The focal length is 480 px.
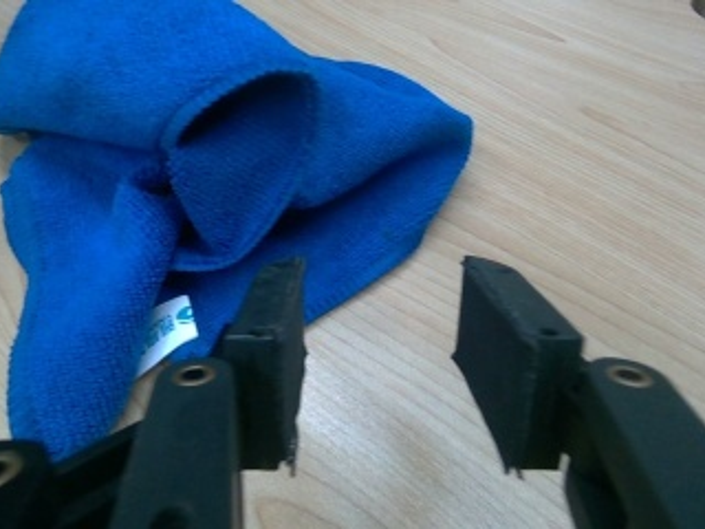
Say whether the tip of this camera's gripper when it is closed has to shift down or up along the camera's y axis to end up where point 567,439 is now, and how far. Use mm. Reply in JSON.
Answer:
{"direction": "down", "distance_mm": 20}

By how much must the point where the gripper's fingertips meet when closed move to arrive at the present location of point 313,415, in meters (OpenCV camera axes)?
(-0.018, 0.039, 0.032)

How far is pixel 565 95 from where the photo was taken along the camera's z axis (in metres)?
0.242

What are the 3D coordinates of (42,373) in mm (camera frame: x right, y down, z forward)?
(-83, 29, 126)

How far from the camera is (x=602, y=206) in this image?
197 mm

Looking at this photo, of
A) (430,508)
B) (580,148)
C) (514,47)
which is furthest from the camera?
(514,47)

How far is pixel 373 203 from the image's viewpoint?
18.3 centimetres

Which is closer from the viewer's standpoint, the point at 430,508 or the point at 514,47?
the point at 430,508

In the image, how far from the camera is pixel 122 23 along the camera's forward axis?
14.7 cm

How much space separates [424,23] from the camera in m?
0.282

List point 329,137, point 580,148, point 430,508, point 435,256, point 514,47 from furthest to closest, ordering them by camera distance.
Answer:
1. point 514,47
2. point 580,148
3. point 435,256
4. point 329,137
5. point 430,508

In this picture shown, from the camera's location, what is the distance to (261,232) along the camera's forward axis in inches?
5.95

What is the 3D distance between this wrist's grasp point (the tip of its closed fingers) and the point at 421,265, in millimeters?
68

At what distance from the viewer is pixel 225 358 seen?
0.071 metres

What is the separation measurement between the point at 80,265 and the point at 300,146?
0.261 feet

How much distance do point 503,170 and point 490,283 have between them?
0.135m

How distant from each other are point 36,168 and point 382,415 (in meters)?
0.162

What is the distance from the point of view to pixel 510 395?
7.6 cm

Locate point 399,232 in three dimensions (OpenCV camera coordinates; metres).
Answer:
(0.018, -0.012, 0.179)

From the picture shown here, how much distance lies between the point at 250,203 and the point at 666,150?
19.0 centimetres

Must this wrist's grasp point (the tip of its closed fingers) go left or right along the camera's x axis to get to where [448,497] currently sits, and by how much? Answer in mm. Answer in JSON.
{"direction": "right", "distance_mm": 20}

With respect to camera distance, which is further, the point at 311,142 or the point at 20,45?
the point at 20,45

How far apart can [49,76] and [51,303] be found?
0.248 feet

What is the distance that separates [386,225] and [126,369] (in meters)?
0.100

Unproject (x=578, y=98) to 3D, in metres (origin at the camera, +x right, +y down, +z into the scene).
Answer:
(0.113, -0.083, 0.241)

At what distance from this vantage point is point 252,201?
0.495ft

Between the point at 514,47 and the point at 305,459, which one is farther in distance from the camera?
the point at 514,47
